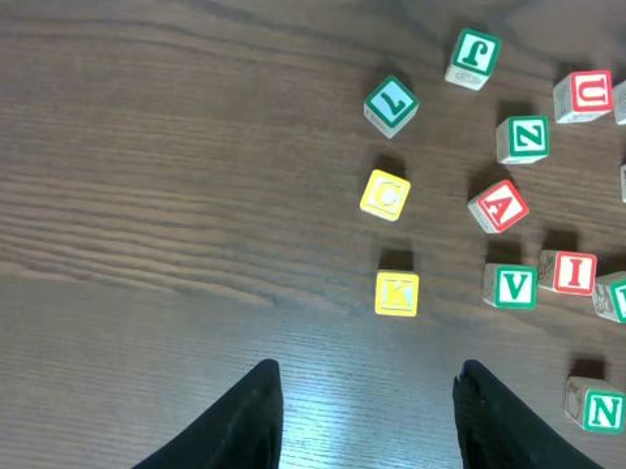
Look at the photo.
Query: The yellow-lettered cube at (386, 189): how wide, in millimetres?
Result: Approx. 28 millimeters.
